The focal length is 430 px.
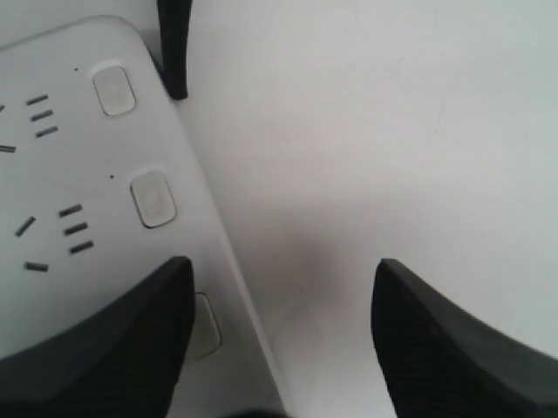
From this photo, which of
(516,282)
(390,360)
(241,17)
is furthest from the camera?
(241,17)

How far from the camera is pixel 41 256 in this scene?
5.05 inches

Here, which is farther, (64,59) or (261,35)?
(261,35)

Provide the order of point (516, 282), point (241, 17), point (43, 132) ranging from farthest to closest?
point (241, 17), point (516, 282), point (43, 132)

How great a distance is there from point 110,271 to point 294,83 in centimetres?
10.2

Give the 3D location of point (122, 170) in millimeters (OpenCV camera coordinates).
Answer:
(-49, -6, 136)

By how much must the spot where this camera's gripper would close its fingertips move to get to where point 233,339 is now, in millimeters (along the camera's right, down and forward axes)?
(-14, 10, 5)

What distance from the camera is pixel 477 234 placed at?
165mm

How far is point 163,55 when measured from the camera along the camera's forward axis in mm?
149

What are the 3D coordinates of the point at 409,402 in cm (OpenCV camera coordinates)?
(2.9, 4.6, 9.4)

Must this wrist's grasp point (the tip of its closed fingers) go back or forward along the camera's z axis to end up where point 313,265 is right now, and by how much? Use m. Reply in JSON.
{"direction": "forward", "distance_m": 0.041}

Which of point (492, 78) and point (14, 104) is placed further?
point (492, 78)

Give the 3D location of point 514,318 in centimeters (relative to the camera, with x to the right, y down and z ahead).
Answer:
(8.6, 4.7, 15.8)

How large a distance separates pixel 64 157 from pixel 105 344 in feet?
0.273

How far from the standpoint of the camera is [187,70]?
17.9 cm

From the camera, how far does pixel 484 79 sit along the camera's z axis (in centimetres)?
17.9

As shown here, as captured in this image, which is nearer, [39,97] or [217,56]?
[39,97]

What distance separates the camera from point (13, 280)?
0.126 metres

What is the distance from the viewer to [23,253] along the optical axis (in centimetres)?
12.8

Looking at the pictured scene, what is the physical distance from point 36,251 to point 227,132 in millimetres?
79

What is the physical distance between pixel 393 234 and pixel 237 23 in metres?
0.109

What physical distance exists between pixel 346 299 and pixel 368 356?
21 mm

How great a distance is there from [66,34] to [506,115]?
16.8 cm

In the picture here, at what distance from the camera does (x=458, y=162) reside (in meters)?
0.171

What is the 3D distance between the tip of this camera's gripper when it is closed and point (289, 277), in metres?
0.040

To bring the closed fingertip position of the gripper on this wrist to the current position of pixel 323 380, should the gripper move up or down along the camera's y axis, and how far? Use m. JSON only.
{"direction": "down", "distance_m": 0.034}

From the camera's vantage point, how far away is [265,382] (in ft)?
0.407
